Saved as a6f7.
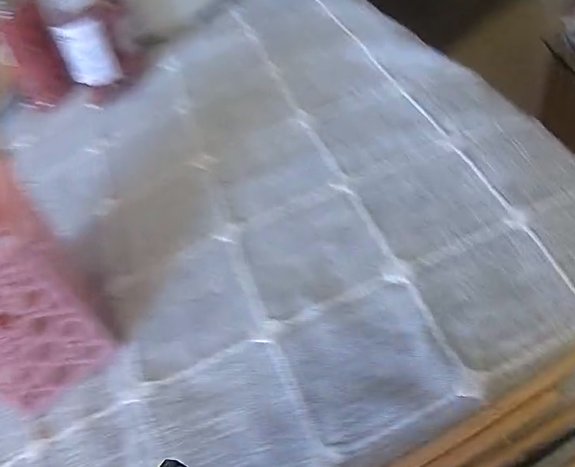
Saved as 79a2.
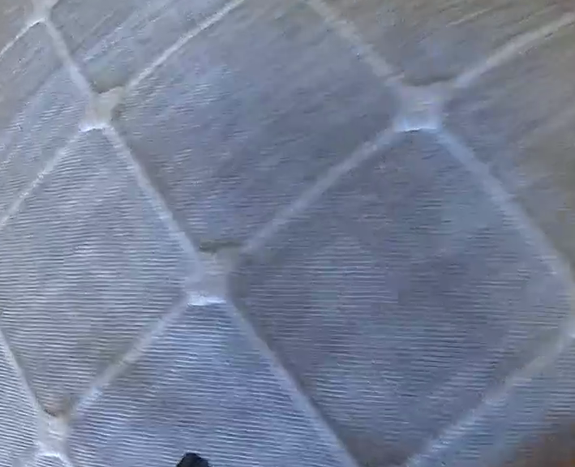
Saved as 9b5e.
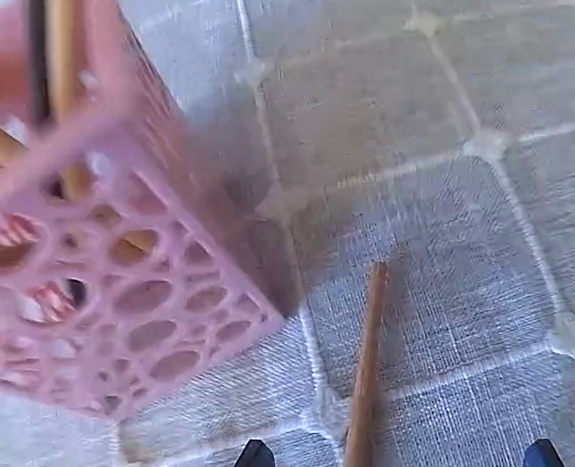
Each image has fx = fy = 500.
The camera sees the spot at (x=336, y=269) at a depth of 15.3cm.
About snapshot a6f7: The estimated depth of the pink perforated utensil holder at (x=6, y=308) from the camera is 19.5cm.
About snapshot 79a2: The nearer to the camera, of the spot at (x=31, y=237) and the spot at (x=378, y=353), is the spot at (x=378, y=353).
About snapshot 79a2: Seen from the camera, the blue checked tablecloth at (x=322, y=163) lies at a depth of 13.2cm.
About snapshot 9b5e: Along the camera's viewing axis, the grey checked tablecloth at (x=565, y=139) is 15.2cm out.
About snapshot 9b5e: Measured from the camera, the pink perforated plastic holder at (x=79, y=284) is 9.3cm away.
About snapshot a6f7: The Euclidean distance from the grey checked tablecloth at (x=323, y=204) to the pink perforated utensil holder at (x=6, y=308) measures 17.7cm.
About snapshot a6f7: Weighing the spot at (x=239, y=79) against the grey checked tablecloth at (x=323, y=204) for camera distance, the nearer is the grey checked tablecloth at (x=323, y=204).
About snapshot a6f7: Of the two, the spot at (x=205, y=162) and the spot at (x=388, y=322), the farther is the spot at (x=205, y=162).
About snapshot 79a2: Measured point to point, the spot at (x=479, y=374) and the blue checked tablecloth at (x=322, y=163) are 6.8cm apart.
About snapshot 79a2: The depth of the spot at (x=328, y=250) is 12.6cm.
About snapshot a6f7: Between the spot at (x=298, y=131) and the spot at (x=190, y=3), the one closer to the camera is the spot at (x=298, y=131).
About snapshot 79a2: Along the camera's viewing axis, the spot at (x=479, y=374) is 11.1cm out.
